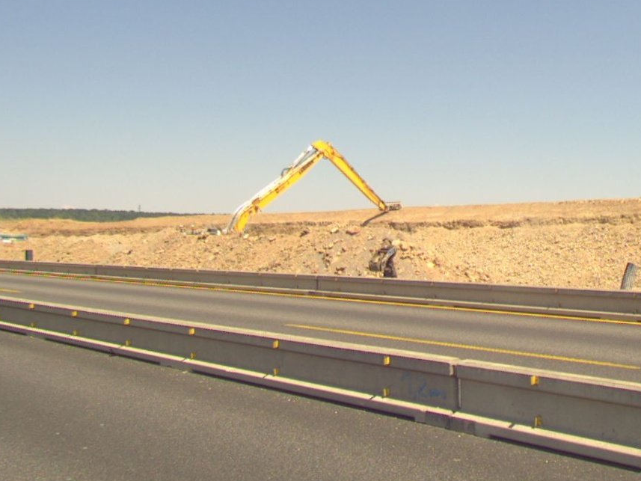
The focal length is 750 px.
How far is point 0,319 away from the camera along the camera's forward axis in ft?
42.4

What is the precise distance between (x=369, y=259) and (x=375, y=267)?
3.01 metres

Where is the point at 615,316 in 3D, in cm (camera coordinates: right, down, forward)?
(490, 125, 1191)

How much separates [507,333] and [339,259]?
47.8 ft

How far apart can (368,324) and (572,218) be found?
1387 inches

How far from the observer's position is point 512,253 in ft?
147

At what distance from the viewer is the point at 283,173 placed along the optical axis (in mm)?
52084

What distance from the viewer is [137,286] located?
79.5 ft

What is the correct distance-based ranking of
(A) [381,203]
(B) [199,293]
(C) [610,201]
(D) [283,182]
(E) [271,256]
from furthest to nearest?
(A) [381,203], (D) [283,182], (C) [610,201], (E) [271,256], (B) [199,293]

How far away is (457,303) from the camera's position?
14.6 metres

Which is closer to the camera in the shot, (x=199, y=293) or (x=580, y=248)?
(x=199, y=293)

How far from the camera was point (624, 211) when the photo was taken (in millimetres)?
42178

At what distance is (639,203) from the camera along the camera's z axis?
42.2 m

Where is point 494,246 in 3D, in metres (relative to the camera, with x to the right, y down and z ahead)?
(11.18, 0.39, 46.81)

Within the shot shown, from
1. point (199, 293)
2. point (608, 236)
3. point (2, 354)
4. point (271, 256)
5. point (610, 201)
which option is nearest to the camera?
point (2, 354)

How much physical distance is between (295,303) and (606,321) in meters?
7.14

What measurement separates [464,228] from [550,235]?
7516 mm

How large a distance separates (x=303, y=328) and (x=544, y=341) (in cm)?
381

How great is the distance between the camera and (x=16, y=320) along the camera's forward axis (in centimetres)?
1233

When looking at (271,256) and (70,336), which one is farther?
(271,256)

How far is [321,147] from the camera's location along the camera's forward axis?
54208 millimetres

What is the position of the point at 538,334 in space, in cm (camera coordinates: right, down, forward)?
(316, 133, 1055)

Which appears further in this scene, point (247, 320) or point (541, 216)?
point (541, 216)
